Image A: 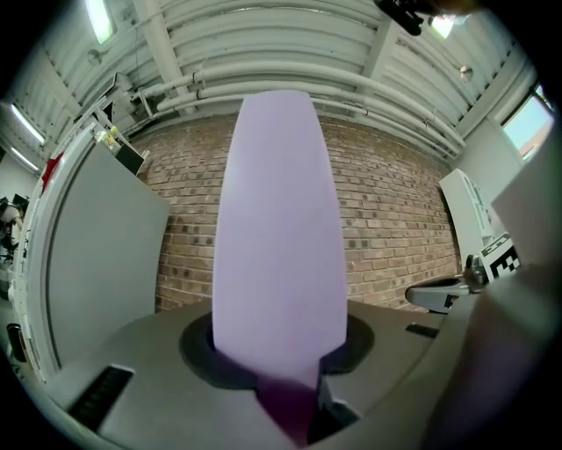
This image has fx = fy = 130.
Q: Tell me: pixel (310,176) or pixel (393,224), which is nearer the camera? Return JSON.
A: {"answer": "pixel (310,176)"}
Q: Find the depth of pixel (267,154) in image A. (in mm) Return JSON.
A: {"answer_mm": 82}
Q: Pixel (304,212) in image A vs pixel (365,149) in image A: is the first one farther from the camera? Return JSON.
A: {"answer": false}
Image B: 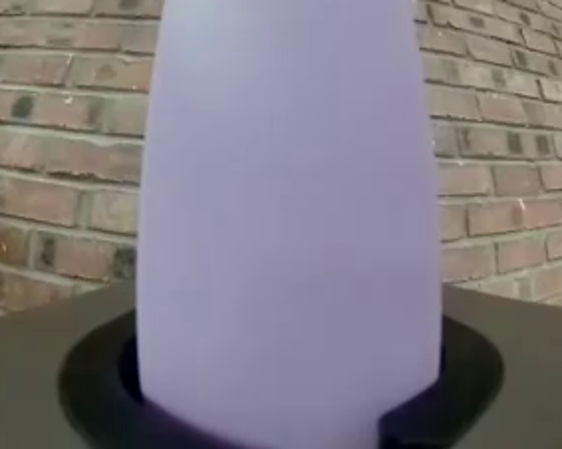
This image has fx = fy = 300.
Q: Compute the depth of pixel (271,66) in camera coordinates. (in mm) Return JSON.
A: {"answer_mm": 66}
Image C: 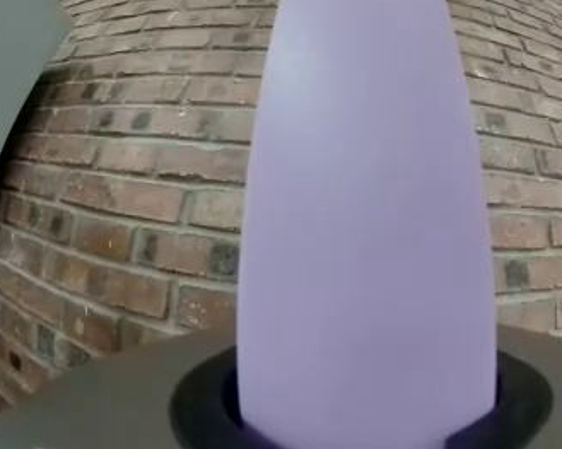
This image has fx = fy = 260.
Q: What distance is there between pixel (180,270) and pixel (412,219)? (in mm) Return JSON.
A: {"answer_mm": 313}
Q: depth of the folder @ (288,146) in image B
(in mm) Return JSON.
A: {"answer_mm": 67}
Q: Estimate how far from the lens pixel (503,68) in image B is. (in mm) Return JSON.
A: {"answer_mm": 420}
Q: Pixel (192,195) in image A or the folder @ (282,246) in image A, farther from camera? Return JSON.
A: {"answer": "pixel (192,195) in image A"}
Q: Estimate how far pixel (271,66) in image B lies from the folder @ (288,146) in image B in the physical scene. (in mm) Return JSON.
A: {"answer_mm": 21}
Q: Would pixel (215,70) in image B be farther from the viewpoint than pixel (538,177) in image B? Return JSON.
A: {"answer": false}
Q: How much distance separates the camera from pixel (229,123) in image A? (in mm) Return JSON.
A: {"answer_mm": 972}
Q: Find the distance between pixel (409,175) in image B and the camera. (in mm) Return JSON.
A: {"answer_mm": 69}
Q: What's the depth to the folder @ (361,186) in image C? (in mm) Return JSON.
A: {"answer_mm": 63}
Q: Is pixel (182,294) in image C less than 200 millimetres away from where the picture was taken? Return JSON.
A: {"answer": false}
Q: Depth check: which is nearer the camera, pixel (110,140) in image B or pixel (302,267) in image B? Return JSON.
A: {"answer": "pixel (302,267) in image B"}
